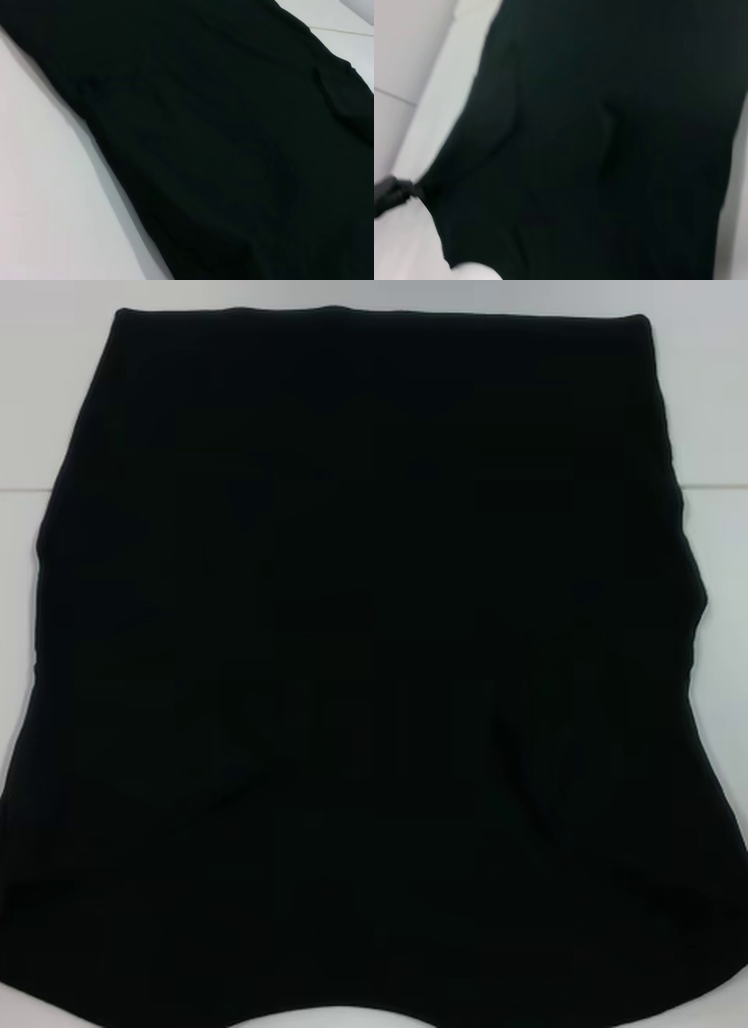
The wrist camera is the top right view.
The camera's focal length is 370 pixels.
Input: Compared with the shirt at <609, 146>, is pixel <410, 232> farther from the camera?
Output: yep
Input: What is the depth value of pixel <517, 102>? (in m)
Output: 0.483m
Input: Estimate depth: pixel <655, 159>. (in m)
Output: 0.294m
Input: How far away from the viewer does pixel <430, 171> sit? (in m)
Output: 0.612m
